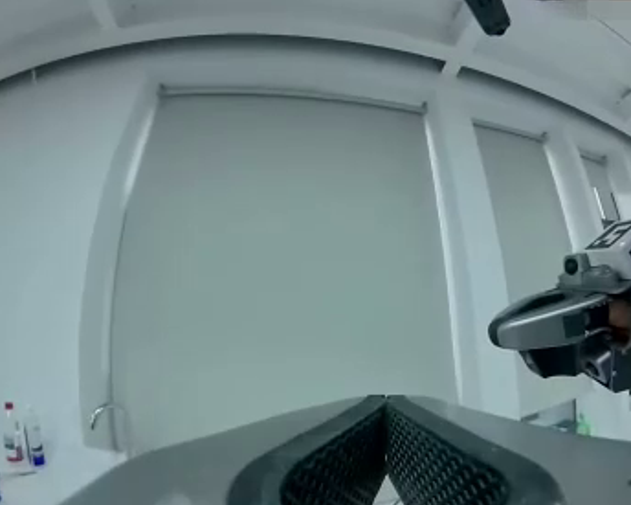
Please estimate how far the surface at <411, 182> lies from the surface at <191, 131>.
Answer: About 118.0 cm.
How far into the scene is the surface at <191, 131>, counting from the camera?
Answer: Its depth is about 138.5 cm.
Determine the distance from the surface at <154, 41> to the surface at <265, 368>.
Answer: Roughly 185.0 cm.
The surface at <265, 368> or the surface at <154, 41>: which one is farther away from the camera?
Answer: That's the surface at <154, 41>.
